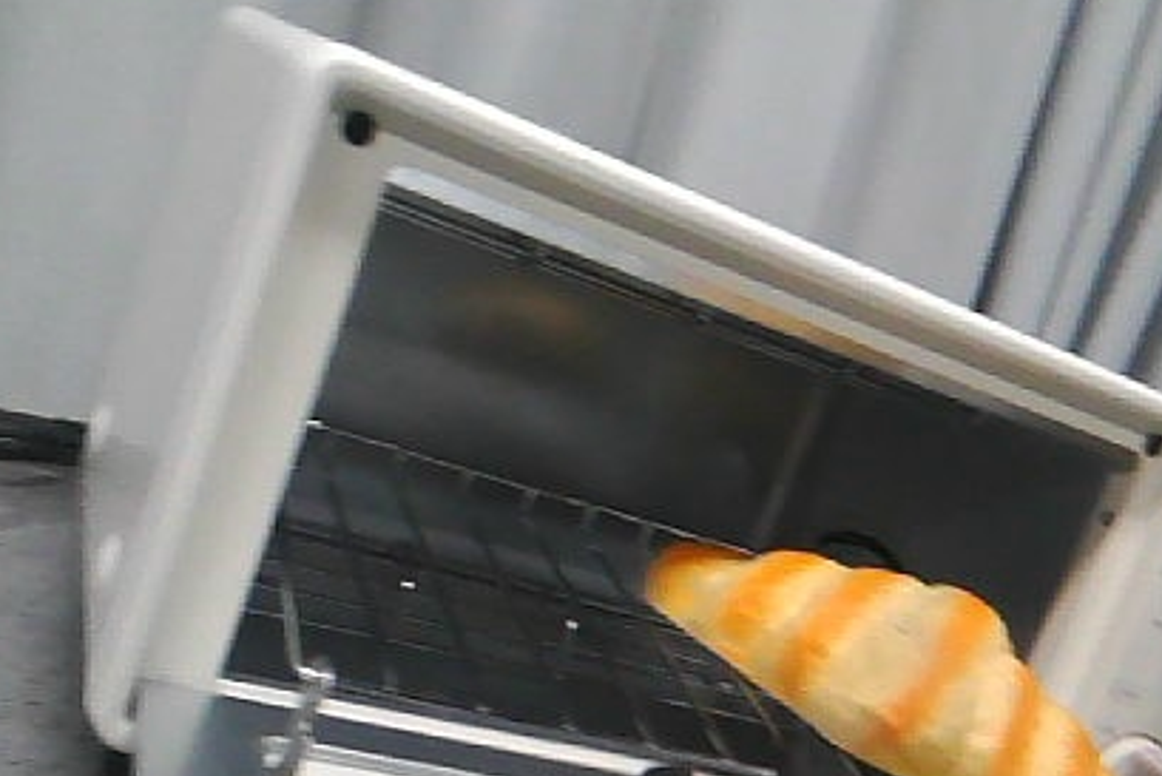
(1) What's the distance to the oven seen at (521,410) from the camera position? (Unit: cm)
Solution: The oven seen at (521,410) sits about 54.7 cm away.
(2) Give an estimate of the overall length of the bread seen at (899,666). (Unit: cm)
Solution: close to 14.6 cm
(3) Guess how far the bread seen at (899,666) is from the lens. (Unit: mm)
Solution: Roughly 388 mm.
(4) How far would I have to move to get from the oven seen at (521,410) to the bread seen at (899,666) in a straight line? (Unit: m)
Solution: My estimate is 0.219 m.
